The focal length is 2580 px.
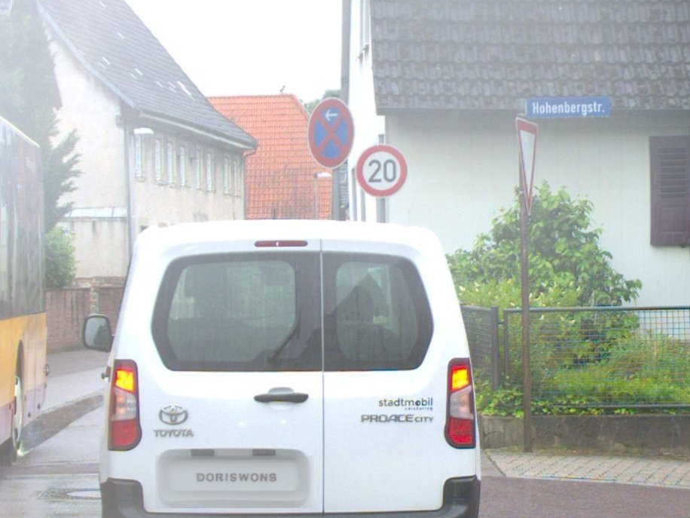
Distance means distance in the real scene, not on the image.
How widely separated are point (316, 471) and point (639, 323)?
17.0 m

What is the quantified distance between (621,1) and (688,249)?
123 inches

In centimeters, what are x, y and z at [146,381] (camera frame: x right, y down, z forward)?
(-90, 55, 1166)

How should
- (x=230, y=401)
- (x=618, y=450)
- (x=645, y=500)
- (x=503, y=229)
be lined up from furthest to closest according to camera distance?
(x=503, y=229), (x=618, y=450), (x=645, y=500), (x=230, y=401)

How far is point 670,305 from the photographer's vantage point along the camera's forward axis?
29.8 m

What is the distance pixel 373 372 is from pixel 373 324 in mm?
237

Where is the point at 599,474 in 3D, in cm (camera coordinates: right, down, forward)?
(185, 155, 1870)

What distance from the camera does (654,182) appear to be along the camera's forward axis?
97.8ft

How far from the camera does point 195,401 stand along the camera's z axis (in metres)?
11.6

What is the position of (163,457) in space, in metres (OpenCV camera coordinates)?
(-0.82, 0.89, 11.58)

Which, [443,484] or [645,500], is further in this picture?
[645,500]

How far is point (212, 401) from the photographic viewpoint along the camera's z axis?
1158 centimetres

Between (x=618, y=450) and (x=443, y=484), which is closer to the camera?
(x=443, y=484)

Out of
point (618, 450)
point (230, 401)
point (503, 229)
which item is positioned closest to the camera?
point (230, 401)

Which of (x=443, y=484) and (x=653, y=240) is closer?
(x=443, y=484)

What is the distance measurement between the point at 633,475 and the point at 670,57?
12.4 meters

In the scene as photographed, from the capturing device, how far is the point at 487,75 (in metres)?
29.8

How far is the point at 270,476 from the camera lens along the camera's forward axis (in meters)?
11.6

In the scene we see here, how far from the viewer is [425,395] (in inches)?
459

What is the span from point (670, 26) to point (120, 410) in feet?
62.0

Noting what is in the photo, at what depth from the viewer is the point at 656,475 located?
18.7 m

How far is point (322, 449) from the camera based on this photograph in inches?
455

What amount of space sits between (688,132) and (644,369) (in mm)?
6368
